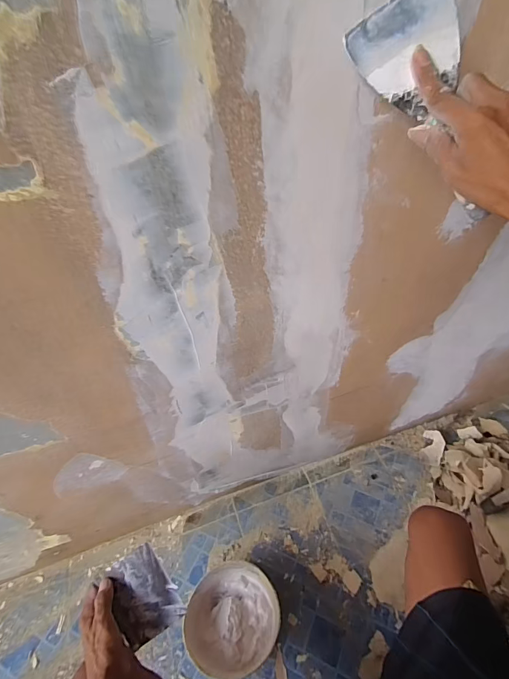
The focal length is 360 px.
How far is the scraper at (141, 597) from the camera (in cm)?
54.3
